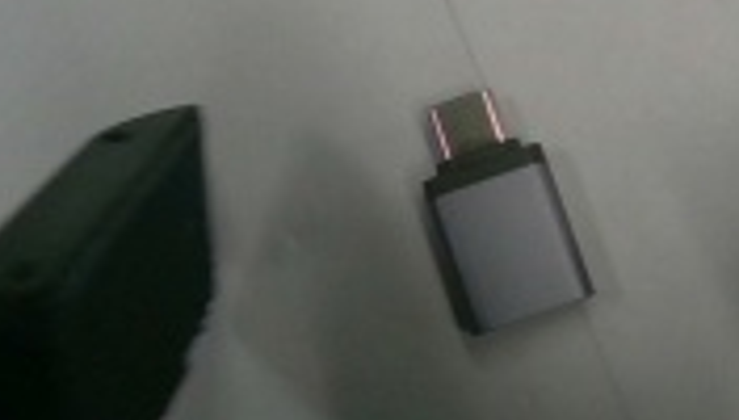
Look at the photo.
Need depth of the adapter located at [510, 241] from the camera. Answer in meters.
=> 0.102 m
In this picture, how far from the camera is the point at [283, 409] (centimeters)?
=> 11.1 cm
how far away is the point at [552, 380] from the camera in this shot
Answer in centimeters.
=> 10.7 cm
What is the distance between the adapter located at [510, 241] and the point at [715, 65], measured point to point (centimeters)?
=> 3.4 cm
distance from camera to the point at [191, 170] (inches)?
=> 3.5 in
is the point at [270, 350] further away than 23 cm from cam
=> No
